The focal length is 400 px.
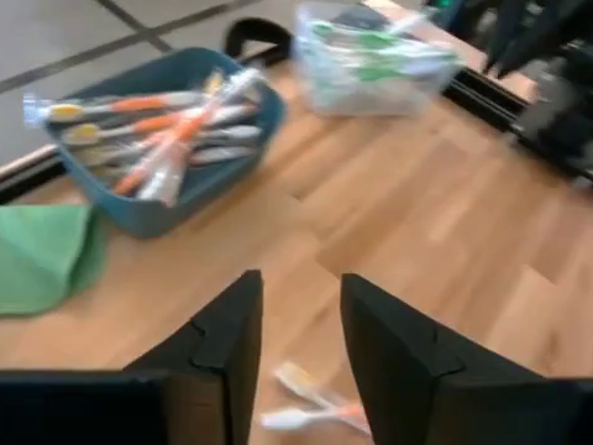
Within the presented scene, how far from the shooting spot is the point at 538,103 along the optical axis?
62.6cm

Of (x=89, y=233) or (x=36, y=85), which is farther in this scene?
(x=36, y=85)

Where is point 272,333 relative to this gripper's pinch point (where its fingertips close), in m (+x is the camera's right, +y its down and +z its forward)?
(-0.023, 0.078, 0.243)

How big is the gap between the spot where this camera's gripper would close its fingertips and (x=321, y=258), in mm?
304

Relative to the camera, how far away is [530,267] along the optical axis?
0.473 meters

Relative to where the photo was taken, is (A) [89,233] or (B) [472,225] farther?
(B) [472,225]

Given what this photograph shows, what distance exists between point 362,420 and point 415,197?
0.894 feet

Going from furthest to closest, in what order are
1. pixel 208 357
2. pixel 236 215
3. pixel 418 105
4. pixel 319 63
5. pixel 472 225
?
pixel 418 105 → pixel 319 63 → pixel 472 225 → pixel 236 215 → pixel 208 357

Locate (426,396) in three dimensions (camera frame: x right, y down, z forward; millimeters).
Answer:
(20, 27, 63)

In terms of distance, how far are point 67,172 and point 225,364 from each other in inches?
16.25

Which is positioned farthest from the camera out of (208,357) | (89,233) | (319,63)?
(319,63)

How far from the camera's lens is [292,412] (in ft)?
1.028

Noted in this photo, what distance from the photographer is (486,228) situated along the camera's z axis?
1.625ft

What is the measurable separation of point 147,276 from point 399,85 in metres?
0.415

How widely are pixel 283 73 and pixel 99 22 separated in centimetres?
204.1

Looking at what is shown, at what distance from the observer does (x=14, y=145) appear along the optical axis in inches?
57.40

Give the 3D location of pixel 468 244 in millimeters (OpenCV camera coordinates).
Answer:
(195, 25, 473)

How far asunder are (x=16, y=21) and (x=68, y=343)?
2352 mm

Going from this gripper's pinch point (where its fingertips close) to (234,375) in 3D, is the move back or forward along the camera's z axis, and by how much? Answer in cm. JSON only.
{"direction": "back", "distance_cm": 4.1}

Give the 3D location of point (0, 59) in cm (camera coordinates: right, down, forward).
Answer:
(-137.6, -75.8, 174.3)

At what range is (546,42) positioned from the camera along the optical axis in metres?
0.238

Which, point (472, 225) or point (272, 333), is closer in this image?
point (272, 333)

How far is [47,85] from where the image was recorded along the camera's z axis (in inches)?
67.09

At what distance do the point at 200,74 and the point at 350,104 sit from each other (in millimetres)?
210

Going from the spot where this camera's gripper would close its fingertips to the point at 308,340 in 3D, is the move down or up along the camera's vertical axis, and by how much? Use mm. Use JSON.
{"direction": "down", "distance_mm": 85}

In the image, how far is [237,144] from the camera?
0.429 m

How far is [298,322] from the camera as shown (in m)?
0.366
